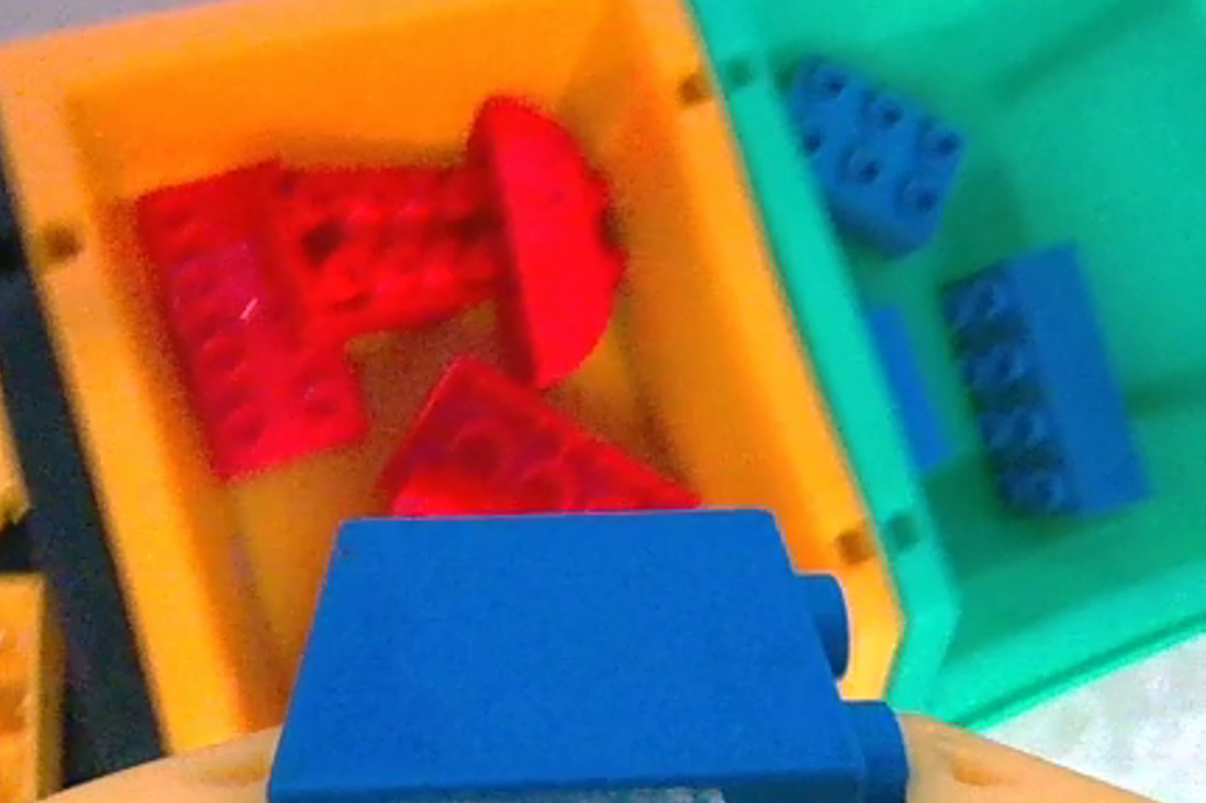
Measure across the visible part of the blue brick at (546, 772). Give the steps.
True size ≈ 4.4 cm
Edges: (270, 772), (905, 772)
Size in the image = 905 − 270 = 635 px
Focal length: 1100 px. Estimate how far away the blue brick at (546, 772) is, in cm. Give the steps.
Distance from the camera = focal length × true size / size in the image = 1100 × 4.4 / 635 = 7.6 cm
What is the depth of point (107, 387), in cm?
17.3
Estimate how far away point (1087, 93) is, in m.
0.267
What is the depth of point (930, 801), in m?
0.074
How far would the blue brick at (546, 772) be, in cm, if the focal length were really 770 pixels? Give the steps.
Distance from the camera = focal length × true size / size in the image = 770 × 4.4 / 635 = 5.3 cm
